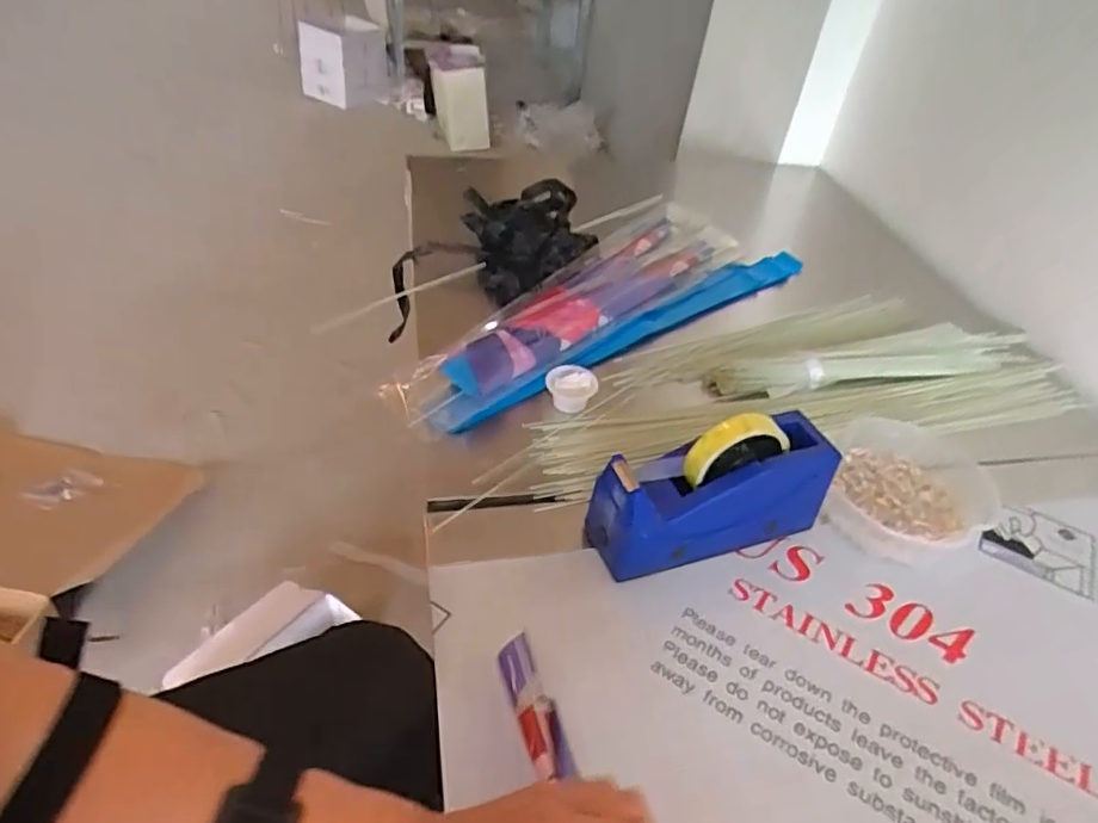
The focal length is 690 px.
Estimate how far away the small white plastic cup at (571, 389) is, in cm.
73.4
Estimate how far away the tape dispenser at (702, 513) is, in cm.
58.4
